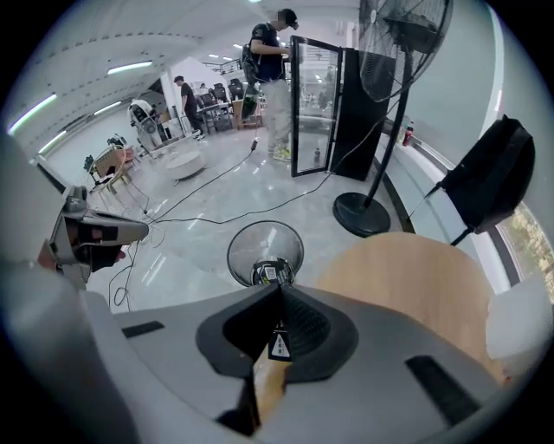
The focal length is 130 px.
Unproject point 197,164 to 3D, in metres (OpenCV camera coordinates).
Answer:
(-0.934, -0.661, 1.265)

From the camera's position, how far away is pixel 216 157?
1.66 metres

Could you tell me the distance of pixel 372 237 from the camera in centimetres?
17.6

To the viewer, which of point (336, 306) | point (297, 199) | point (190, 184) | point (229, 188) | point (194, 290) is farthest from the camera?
point (190, 184)

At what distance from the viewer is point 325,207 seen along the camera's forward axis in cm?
86.2

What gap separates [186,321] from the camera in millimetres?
49

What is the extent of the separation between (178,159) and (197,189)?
64.4cm

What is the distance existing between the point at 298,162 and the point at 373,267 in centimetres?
102.7

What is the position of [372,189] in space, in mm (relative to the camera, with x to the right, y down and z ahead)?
(539, -196, 664)

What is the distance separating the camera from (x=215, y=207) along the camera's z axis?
920 mm

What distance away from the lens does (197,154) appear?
1250 millimetres

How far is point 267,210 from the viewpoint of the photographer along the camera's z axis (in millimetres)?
866

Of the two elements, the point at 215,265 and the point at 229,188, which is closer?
the point at 215,265

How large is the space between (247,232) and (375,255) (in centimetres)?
38.1

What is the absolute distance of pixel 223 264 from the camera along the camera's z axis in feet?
2.05

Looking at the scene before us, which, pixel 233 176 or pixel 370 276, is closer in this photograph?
pixel 370 276

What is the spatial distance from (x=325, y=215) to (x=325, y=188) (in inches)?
12.18
